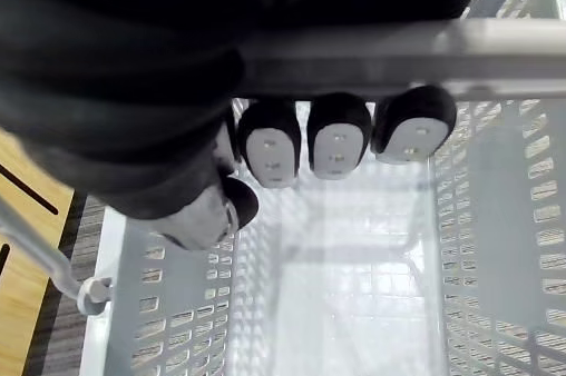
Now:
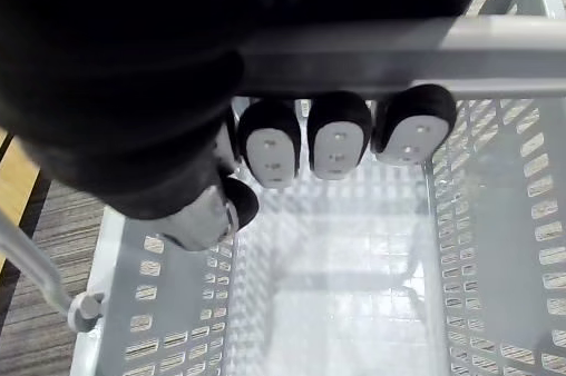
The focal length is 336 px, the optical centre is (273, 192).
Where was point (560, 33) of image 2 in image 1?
on the gripper
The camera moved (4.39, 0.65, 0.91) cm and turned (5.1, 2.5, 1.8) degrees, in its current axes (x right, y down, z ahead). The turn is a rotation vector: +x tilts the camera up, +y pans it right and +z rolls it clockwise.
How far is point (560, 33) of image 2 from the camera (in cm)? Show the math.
Match in image 1: it moves with the camera, so can't triangulate
Depth: about 7.0 cm
